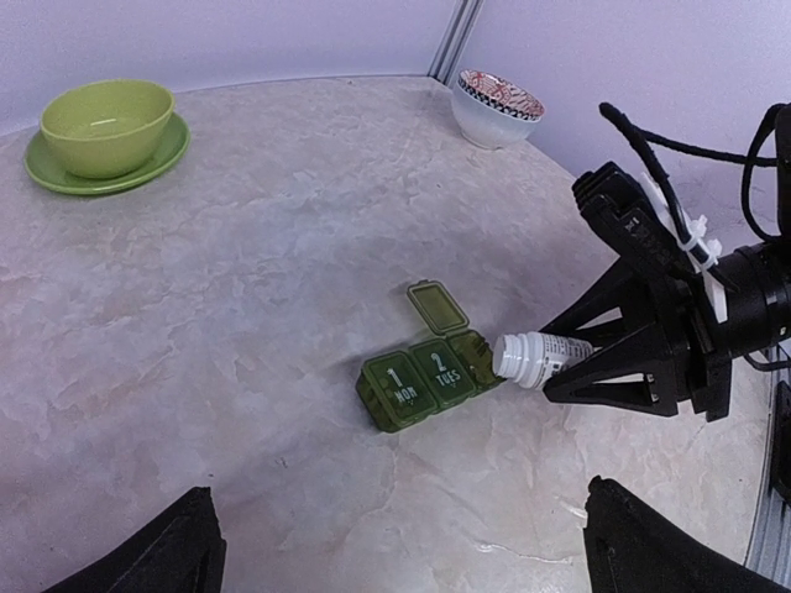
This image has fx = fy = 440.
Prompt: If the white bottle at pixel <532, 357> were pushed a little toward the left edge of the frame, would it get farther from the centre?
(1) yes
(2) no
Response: 2

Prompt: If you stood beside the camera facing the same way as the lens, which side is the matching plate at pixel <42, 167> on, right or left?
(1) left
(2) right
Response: 1

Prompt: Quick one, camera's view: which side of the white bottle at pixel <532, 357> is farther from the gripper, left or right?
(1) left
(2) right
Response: 2

